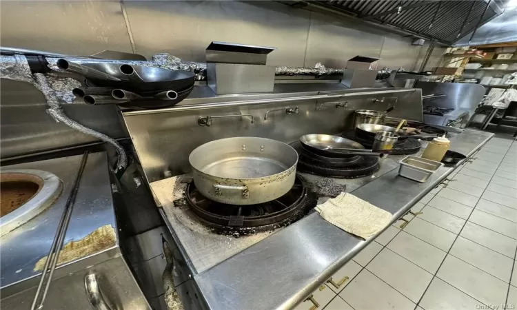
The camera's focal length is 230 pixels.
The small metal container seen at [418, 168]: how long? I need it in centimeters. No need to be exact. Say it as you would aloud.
Eighteen centimetres.
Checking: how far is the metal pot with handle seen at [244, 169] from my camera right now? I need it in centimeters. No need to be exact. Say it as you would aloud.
Eighty-nine centimetres.
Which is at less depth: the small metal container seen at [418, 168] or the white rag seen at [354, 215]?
The white rag.
